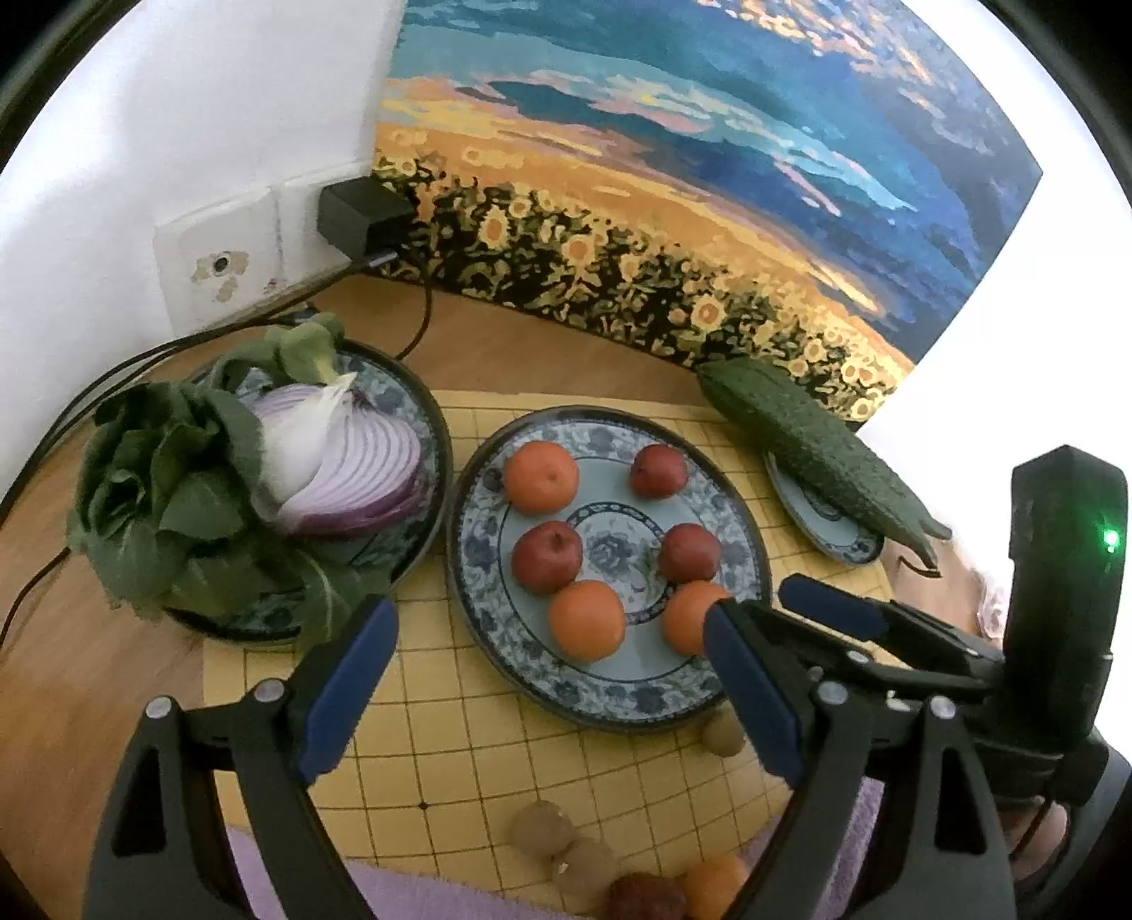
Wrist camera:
From the viewpoint of someone looking back toward the camera, is the orange at pixel <540, 474> left of the cucumber?
Answer:
no
To switch this shot from landscape to portrait, suppose you rotate it a quarter turn to the left, counterclockwise. Would the orange at pixel <540, 474> then sit below or above the cucumber?
Answer:
below
Pulled directly away from the camera, would the cucumber lead the way ahead of the red fruit at pixel <548, 554>?
Answer:
yes
If the image is covered over from the bottom upward, is the red fruit at pixel <548, 554> hidden before the cucumber?
Answer:
yes
If you stood in front of the camera facing into its lens, which hand would be on the side of the blue patterned plate at pixel <847, 541>: left or right?
Answer:
left
